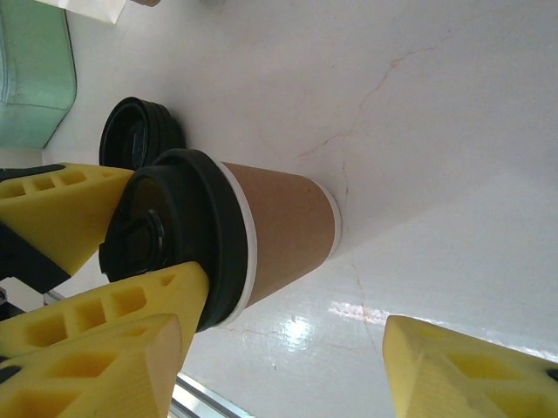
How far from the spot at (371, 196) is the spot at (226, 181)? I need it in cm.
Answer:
9.5
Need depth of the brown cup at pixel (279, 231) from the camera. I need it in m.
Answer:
0.158
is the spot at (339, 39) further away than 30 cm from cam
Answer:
No.
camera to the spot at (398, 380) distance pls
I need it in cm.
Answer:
8.4
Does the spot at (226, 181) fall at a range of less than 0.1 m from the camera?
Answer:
No.
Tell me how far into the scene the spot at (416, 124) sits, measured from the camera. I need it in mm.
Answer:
180
